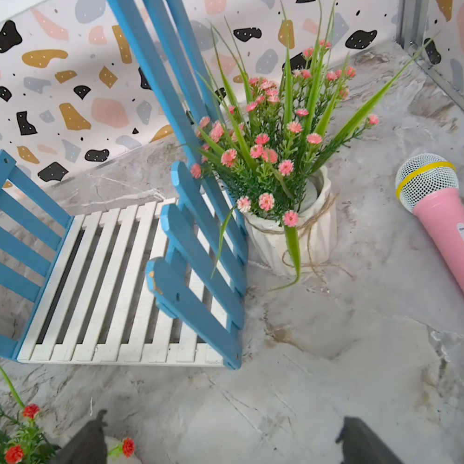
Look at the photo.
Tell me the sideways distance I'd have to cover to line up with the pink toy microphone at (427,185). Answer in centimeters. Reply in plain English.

The arm's lateral step to align the jaws with the pink toy microphone at (427,185) is 18.2cm to the right.

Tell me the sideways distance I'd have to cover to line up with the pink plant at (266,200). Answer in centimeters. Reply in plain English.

The arm's lateral step to align the jaws with the pink plant at (266,200) is 2.7cm to the right.

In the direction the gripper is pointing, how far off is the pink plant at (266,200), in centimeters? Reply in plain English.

Measured along the approach axis, the fingertips are short of the pink plant at (266,200) by 14.3cm.

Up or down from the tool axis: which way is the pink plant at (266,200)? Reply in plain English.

To aim directly at the pink plant at (266,200), the end effector must shift, in its own frame, up.

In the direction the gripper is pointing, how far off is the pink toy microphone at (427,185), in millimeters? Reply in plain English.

The remaining forward travel before the fingers are even with the pink toy microphone at (427,185) is 220mm.

